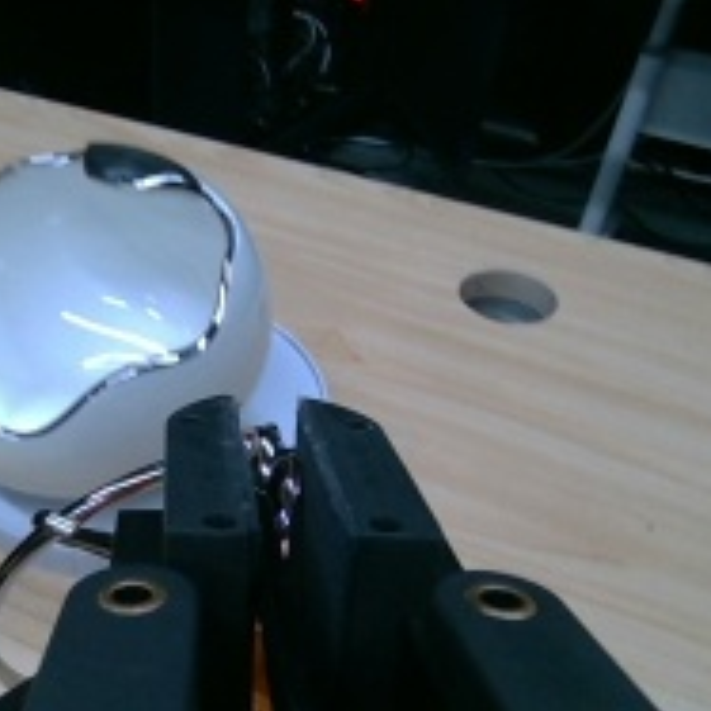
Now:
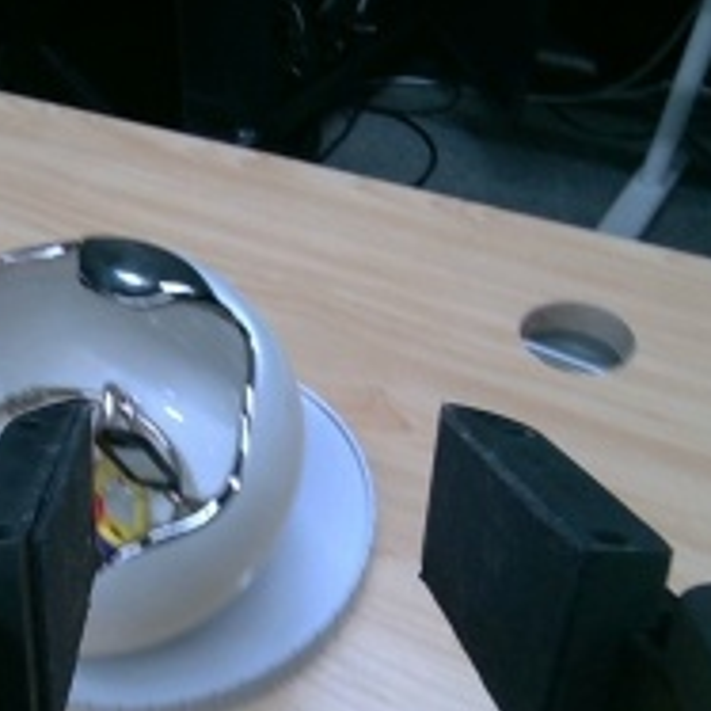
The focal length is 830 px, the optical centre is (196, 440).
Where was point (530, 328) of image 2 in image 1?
[467, 293]
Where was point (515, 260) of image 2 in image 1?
[456, 237]
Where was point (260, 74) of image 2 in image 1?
[227, 121]
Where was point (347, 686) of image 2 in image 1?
hidden
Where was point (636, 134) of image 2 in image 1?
[574, 199]
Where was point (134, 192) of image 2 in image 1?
hidden
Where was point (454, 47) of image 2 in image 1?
[408, 110]
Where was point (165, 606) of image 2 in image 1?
[150, 439]
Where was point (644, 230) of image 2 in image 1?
hidden
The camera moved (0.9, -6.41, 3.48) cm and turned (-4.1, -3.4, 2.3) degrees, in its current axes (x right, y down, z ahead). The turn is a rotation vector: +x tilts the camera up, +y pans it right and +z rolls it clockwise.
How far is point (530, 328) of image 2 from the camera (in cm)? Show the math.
Same point in image 1: (467, 293)
Lens distortion: small
Corrected for the turn = (467, 293) rotated by (4.1, 3.4, -2.3) degrees = (520, 215)
Disparity in y = 215 − 328 = -113 px
Pixels from centre = 215 − 440 = -225 px
Depth = (focal length × move down − pixels from centre × move ahead) / disparity = (830 × (-6.41) − (-225) × 3.48) / (-113) = (-5320.3 − (-783)) / (-113) = -4537.3 / (-113) = 40.2 cm
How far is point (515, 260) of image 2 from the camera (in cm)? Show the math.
Same point in image 1: (456, 237)
Lens distortion: small
Corrected for the turn = (456, 237) rotated by (4.1, 3.4, -2.3) degrees = (507, 156)
Disparity in y = 156 − 260 = -104 px
Pixels from centre = 156 − 440 = -284 px
Depth = (focal length × move down − pixels from centre × move ahead) / disparity = (830 × (-6.41) − (-284) × 3.48) / (-104) = (-5320.3 − (-988.32)) / (-104) = -4331.98 / (-104) = 41.7 cm
